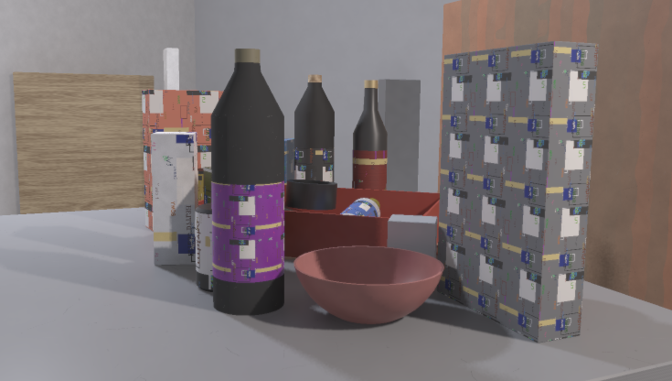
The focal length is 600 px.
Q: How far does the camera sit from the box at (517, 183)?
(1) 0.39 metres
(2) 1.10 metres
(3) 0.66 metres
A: 3
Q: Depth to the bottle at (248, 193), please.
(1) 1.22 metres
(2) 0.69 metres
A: 2
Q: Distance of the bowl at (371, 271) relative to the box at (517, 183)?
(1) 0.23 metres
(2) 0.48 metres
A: 1
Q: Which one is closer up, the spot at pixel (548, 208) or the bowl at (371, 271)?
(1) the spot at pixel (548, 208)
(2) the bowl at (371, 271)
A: 1
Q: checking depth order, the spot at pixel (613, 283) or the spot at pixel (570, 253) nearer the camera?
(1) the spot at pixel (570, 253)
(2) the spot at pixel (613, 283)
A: 1
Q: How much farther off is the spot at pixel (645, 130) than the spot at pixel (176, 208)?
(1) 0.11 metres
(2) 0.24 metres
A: 2
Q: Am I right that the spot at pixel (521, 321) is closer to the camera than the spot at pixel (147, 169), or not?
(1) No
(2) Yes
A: 2
